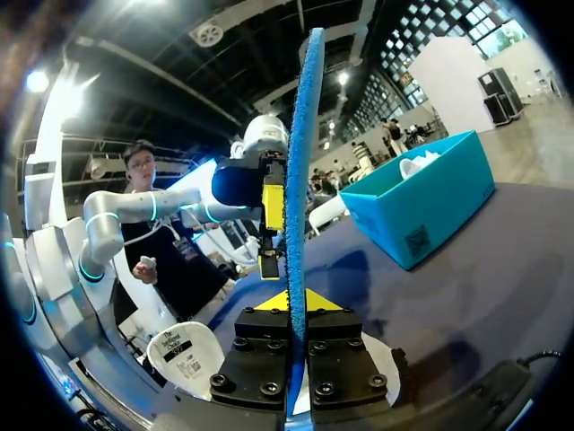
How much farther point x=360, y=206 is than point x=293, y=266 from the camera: 0.31 metres.
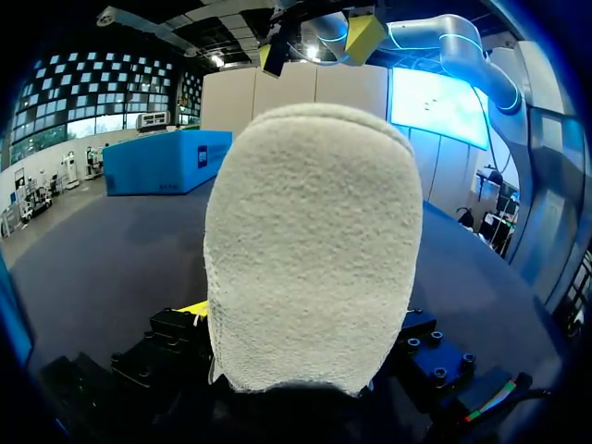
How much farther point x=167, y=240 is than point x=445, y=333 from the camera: 0.10 metres.
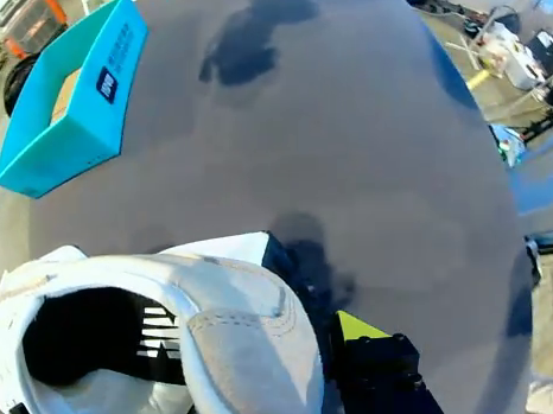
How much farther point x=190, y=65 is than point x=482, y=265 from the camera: 0.12 metres.
